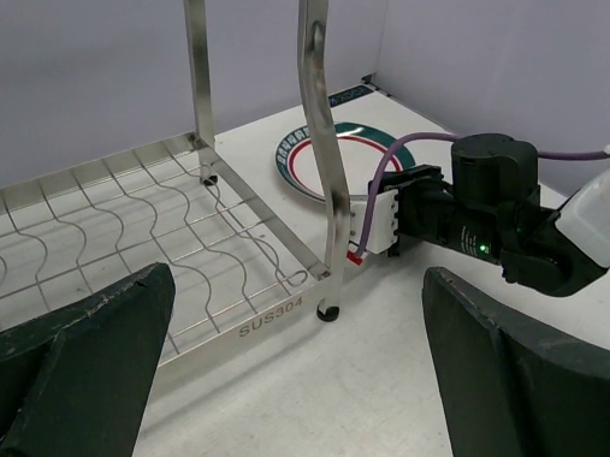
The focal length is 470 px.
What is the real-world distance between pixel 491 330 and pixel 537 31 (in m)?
0.70

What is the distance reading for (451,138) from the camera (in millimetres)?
508

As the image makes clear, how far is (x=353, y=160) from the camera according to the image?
2.282 ft

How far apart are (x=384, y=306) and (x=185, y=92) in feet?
1.35

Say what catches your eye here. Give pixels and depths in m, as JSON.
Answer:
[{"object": "plate", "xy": [298, 160], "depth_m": 0.688}, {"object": "table", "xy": [382, 375], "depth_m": 0.448}]

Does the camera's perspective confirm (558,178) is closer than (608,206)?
No

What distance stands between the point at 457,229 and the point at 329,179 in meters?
0.14

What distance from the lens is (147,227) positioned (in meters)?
0.57

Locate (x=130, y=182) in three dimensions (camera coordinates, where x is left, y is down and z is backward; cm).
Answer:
(23.1, -6.2, -62.8)

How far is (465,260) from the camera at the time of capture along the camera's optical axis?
22.12 inches

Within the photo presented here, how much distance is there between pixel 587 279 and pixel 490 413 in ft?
1.08

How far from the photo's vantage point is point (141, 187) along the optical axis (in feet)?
2.04

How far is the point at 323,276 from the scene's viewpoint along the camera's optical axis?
1.457 feet

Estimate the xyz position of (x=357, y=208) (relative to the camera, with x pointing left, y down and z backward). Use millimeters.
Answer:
(-53, -20, -469)

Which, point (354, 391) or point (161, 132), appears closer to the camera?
point (354, 391)

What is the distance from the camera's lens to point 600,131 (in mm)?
635

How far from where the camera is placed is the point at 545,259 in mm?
378

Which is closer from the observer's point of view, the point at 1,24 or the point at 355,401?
the point at 355,401
